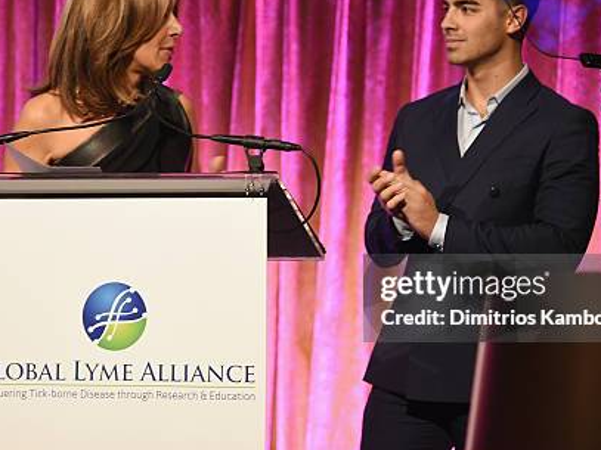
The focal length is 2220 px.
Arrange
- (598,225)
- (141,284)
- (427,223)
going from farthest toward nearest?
(598,225) → (427,223) → (141,284)

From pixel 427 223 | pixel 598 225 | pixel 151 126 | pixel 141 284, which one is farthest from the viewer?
pixel 598 225

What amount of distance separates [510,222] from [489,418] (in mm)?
2863

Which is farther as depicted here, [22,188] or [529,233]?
[529,233]

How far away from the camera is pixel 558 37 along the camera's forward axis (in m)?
4.48

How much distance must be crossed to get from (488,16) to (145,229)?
1.73 metres

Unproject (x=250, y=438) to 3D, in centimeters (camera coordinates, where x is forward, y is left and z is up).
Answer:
(319, 7, -31)

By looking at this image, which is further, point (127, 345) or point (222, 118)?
point (222, 118)

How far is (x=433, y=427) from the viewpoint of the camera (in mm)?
4347

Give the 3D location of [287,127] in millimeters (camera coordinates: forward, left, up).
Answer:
(7715, 46, 338)

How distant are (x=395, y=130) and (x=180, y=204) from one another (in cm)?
176

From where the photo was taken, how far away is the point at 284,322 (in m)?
7.64

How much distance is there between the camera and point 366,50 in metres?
7.75

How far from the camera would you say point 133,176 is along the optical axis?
10.8 feet

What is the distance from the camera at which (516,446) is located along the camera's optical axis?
151 cm

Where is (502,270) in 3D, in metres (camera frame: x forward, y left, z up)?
(4.48, -0.41, -0.09)

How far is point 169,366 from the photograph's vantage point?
3226 millimetres

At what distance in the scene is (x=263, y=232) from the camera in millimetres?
3248

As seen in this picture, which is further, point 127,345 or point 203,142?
point 203,142

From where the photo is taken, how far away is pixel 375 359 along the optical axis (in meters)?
4.52

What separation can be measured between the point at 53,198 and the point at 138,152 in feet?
5.15

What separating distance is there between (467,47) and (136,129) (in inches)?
29.1

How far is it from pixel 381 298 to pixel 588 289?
151cm
